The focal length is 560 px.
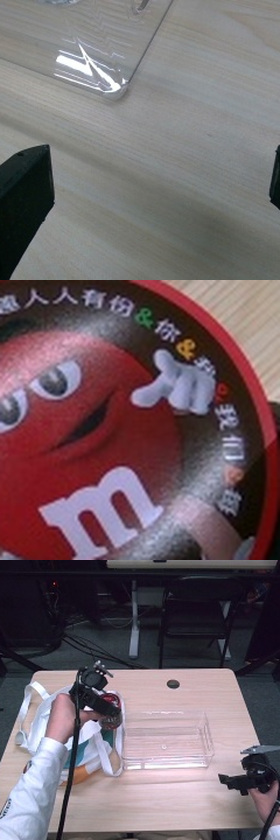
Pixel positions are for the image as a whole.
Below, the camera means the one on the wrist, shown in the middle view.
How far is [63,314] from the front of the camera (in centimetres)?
7.8

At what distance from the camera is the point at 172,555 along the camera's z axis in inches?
2.98

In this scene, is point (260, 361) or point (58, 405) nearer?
point (58, 405)

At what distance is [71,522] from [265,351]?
286 mm

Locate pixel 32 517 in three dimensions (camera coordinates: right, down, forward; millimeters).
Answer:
(-14, 13, 72)

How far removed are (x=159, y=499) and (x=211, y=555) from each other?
10 millimetres

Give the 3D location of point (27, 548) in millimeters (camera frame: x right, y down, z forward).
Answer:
(-15, 17, 71)

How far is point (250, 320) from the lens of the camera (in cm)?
34.5

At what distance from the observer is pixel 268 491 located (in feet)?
0.27

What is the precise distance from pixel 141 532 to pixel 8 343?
0.03 metres

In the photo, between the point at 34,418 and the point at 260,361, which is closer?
the point at 34,418

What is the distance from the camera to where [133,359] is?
7.9cm

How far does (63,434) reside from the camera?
75mm

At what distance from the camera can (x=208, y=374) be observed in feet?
0.27

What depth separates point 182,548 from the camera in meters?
0.08

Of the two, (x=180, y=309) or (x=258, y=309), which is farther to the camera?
(x=258, y=309)
